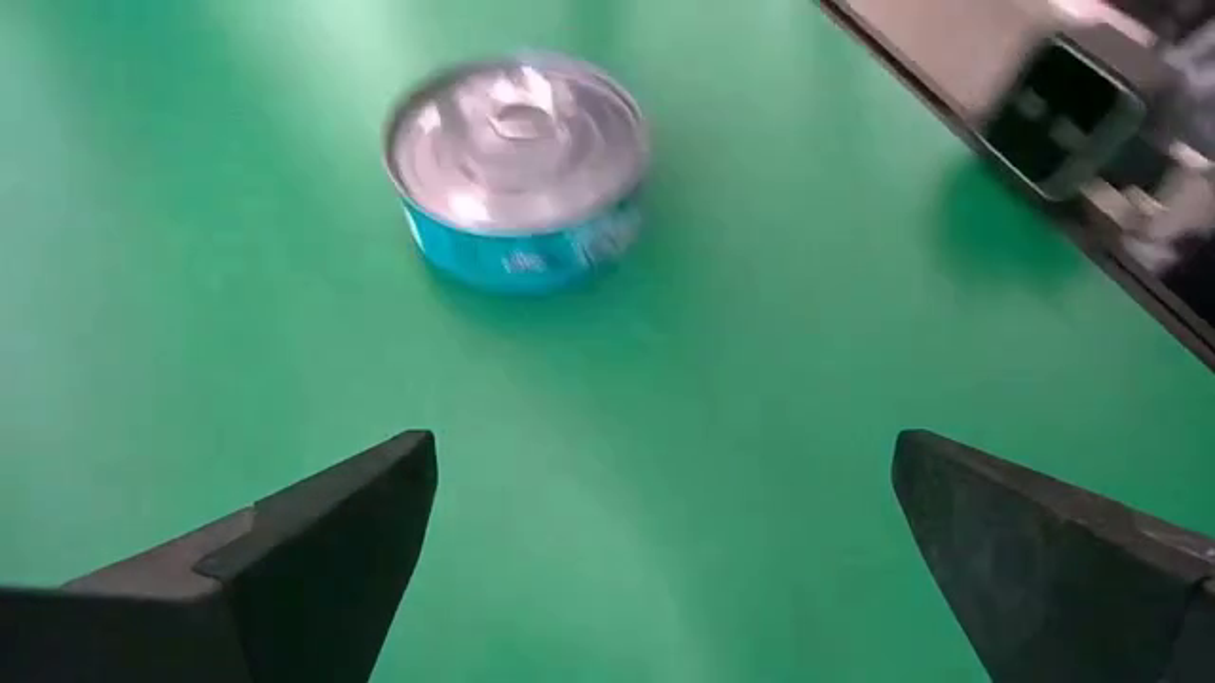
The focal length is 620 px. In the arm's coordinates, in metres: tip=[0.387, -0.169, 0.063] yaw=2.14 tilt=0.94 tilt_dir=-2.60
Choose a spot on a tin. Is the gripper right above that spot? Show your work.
Tin: at (519, 166)
Spot straight below the gripper: (641, 556)
Error right in the picture ≈ -0.038 m
Error up in the picture ≈ 0.111 m
Picture right, in the arm's axes = (cos(yaw), sin(yaw)) = (cos(2.14), sin(2.14)) = (-0.539, 0.842)
Picture up, in the arm's axes = (-sin(yaw), cos(yaw)) = (-0.842, -0.539)
Move = error right · picture right + error up · picture up = -0.038 · (-0.539, 0.842) + 0.111 · (-0.842, -0.539) = (-0.073, -0.092) m
Goal = tip + move = (0.387, -0.169) + (-0.073, -0.092) = (0.314, -0.261) m
Length of the move = √((-0.073)² + (-0.092)²) = 0.117 m
Lined up (within 0.02 m)? 0.117 ≥ 0.02, so no
